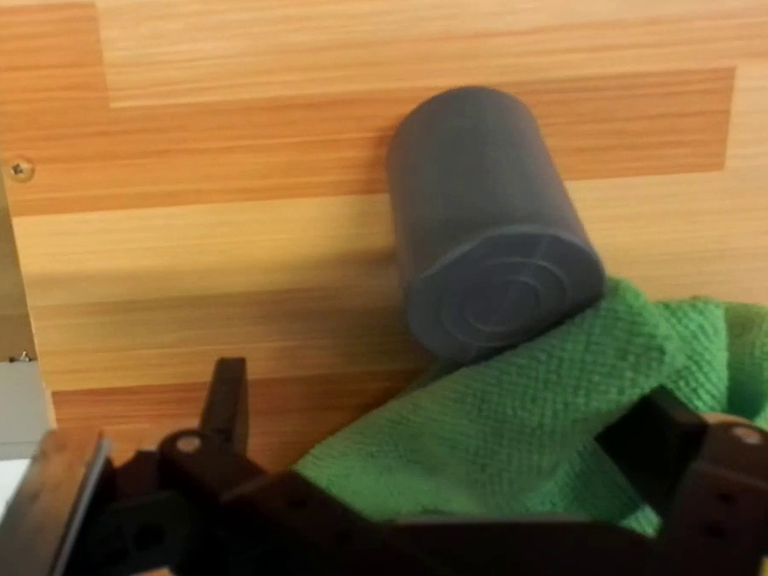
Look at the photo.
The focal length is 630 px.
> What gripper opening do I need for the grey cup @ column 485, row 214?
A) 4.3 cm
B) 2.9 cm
A
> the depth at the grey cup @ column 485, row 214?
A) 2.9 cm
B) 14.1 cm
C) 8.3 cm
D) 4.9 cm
B
